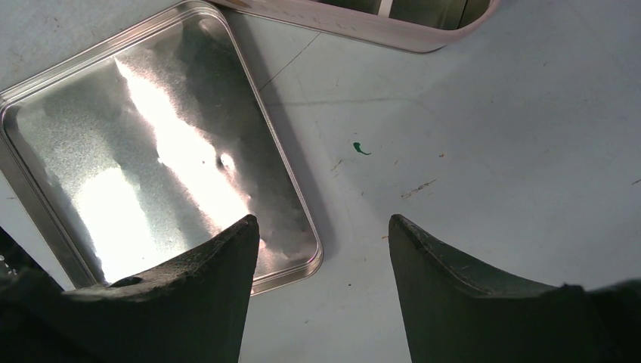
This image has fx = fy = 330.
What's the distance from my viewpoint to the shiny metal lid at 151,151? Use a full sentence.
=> The shiny metal lid at 151,151 appears at a camera distance of 21.9 cm.
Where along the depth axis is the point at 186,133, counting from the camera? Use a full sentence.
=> The z-distance from the camera to the point at 186,133 is 21.4 cm.
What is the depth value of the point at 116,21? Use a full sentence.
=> The z-distance from the camera to the point at 116,21 is 19.9 cm.
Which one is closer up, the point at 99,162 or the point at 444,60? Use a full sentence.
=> Of the point at 99,162 and the point at 444,60, the camera is closer to the point at 444,60.
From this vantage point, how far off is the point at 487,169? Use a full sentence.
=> From the viewpoint of this photo, the point at 487,169 is 20.5 cm away.
